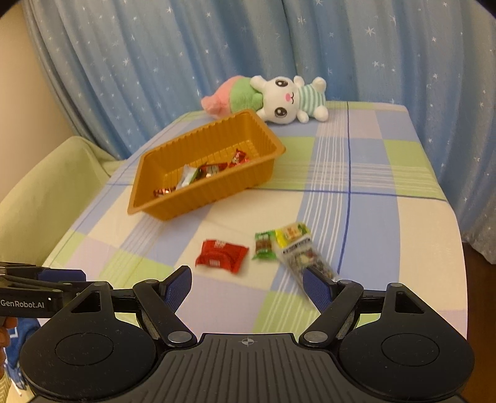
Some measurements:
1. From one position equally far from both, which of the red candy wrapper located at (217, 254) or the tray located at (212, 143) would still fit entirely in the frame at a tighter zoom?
the red candy wrapper
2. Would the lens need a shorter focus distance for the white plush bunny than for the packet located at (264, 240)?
no
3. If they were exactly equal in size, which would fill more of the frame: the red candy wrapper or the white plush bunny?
the red candy wrapper
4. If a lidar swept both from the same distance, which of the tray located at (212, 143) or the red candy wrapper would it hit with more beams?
the tray
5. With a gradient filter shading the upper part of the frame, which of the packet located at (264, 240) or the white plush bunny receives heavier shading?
the white plush bunny
